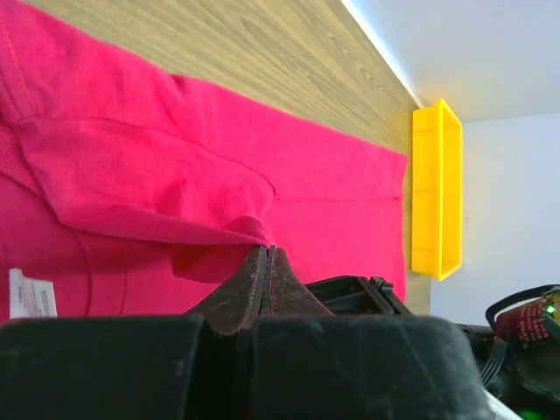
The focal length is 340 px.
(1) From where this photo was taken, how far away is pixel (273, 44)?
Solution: I'd say 0.344 meters.
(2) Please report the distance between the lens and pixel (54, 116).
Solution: Estimated at 0.170 meters.
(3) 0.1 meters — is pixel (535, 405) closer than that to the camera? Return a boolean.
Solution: False
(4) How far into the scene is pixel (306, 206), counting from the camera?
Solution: 0.385 meters, roughly.
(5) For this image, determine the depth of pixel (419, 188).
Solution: About 0.718 meters from the camera.
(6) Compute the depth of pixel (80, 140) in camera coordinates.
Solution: It's about 0.181 meters away.
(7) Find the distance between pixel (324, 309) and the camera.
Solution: Looks like 0.080 meters.
